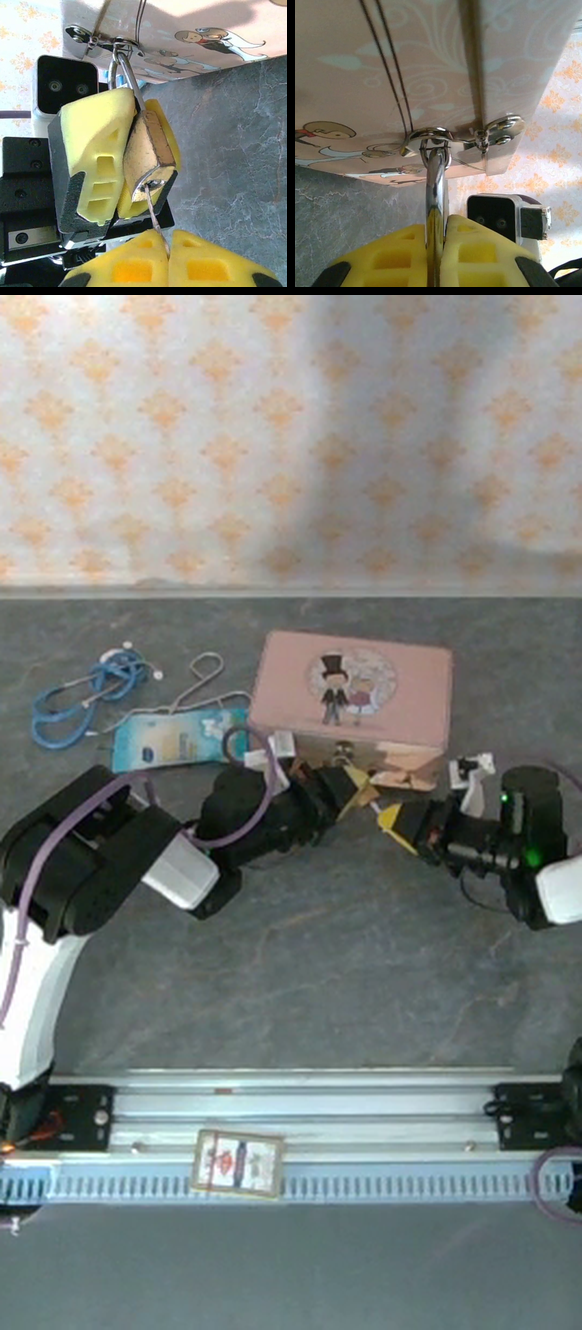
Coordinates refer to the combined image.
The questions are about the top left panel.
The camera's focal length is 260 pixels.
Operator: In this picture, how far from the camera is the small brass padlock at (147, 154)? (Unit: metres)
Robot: ~0.098 m
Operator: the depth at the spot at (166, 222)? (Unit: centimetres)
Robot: ~16.8 cm
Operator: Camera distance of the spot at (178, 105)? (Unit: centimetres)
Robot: ~25.0 cm
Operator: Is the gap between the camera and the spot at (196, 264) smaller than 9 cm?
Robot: Yes
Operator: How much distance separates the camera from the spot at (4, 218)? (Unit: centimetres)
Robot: ~14.7 cm
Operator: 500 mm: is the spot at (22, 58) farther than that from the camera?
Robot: Yes
